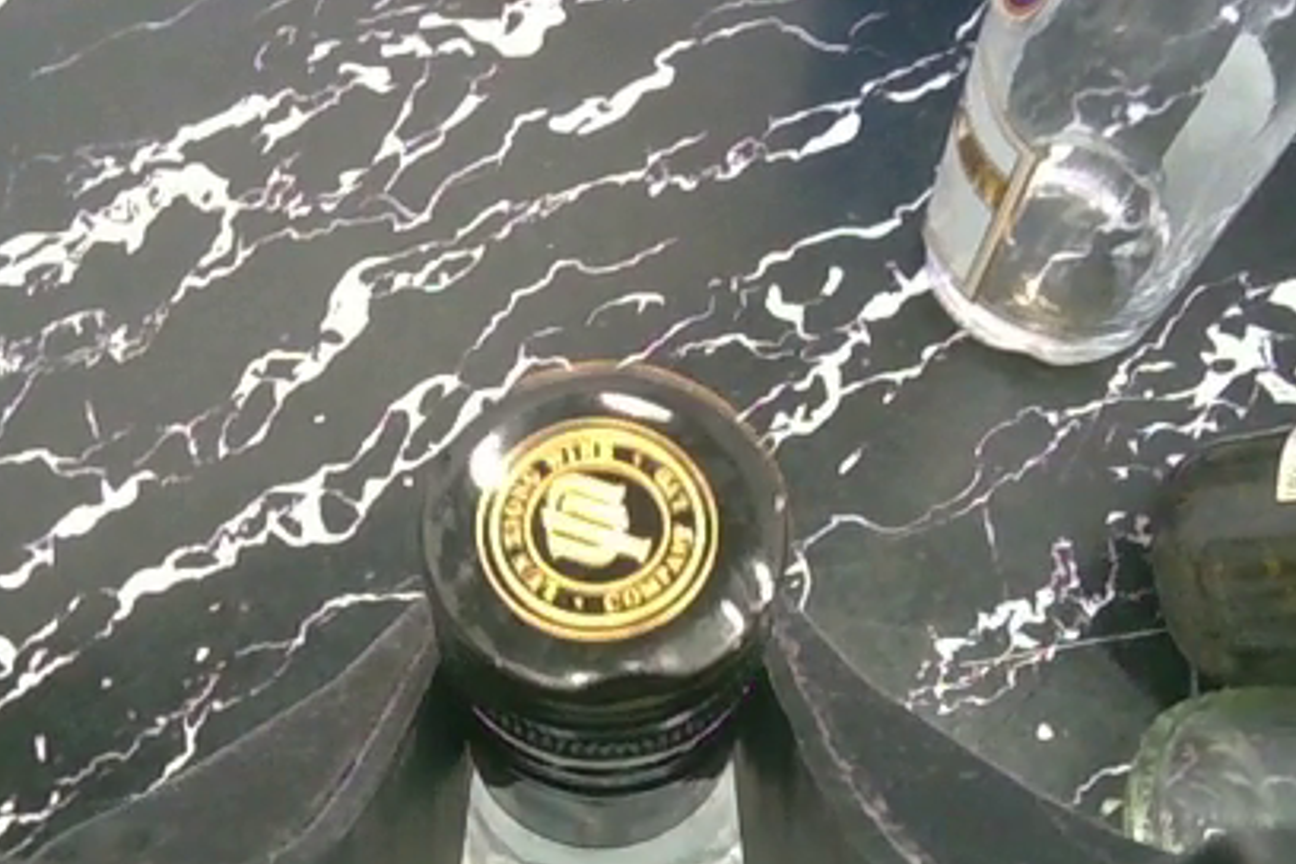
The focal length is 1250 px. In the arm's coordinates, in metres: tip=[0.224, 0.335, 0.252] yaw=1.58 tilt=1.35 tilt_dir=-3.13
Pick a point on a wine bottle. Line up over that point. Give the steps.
Wine bottle: pixel (601, 538)
Where the gripper would land: (605, 613)
Offset right in the picture ≈ 0.001 m
Offset up in the picture ≈ -0.004 m
Picture right, in the arm's axes = (cos(yaw), sin(yaw)) = (cos(1.58), sin(1.58)) = (-0.009, 1.000)
Picture up, in the arm's axes = (-sin(yaw), cos(yaw)) = (-1.000, -0.009)
Move = offset right × picture right + offset up × picture up = 0.001 × (-0.009, 1.000) + (-0.004) × (-1.000, -0.009) = (0.004, 0.001) m
Target = tip + move = (0.224, 0.335) + (0.004, 0.001) = (0.228, 0.336) m
Length of the move = √(0.004² + 0.001²) = 0.004 m
Lined up to begin with (within 0.02 m)? 0.004 < 0.02, so yes
